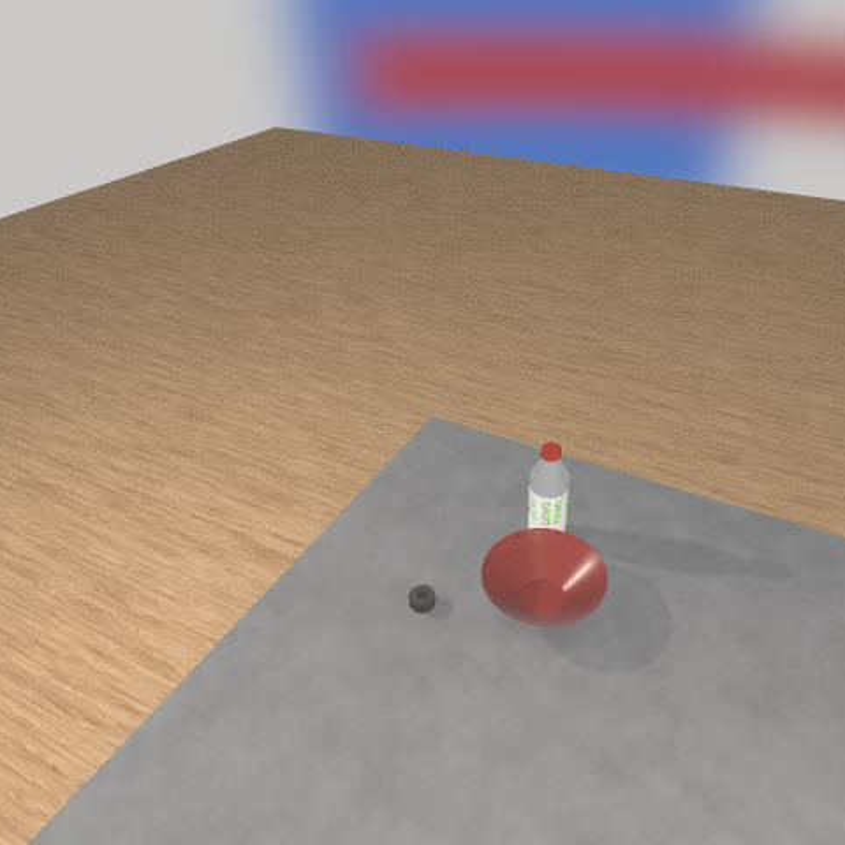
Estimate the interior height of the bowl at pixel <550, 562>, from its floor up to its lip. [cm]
5.0 centimetres

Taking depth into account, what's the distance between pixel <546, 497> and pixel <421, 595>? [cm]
23.1 centimetres

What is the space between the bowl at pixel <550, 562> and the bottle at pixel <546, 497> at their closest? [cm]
0.9 centimetres

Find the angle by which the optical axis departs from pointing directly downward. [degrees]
54 degrees

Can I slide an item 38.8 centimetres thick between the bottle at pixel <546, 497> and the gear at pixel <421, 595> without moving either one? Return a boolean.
false

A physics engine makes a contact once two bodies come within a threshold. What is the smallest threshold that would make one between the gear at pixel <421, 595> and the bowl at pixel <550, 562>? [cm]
7.4 centimetres

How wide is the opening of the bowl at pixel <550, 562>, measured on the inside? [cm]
17.6 centimetres

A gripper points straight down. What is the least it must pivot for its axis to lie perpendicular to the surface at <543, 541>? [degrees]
44 degrees

